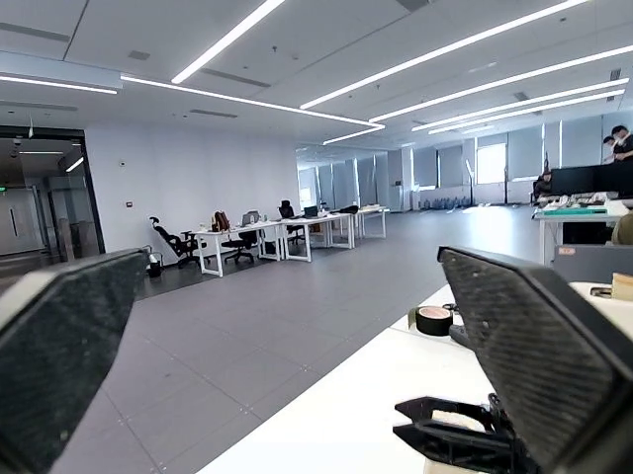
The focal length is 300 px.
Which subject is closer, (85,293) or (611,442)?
(611,442)

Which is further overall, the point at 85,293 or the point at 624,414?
the point at 85,293

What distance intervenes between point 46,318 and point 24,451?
23mm

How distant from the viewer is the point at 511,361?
2.50 inches

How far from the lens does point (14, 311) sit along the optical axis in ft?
0.167

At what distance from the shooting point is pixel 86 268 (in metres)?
0.067

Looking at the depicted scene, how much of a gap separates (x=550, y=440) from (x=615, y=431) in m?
0.013

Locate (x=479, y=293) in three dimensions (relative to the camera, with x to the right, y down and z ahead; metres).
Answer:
(0.041, 0.011, 0.075)

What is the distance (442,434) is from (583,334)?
0.791 feet

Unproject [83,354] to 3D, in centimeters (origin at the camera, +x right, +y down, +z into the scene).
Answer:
(-5.0, 2.3, 6.5)

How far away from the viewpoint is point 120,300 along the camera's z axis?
79 mm

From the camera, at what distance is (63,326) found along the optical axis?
2.33 inches

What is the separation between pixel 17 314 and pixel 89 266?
0.062 feet

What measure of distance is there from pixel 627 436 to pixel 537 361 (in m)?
0.016

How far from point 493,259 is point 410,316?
0.885 m

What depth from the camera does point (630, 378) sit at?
0.137 feet

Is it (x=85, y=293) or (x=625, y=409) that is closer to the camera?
(x=625, y=409)

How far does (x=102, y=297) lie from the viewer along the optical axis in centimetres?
7.2

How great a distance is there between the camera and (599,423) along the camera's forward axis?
4.5 cm

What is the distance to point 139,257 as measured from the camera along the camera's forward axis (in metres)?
0.089

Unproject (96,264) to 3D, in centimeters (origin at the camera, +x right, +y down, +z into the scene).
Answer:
(-5.1, 0.4, 7.1)
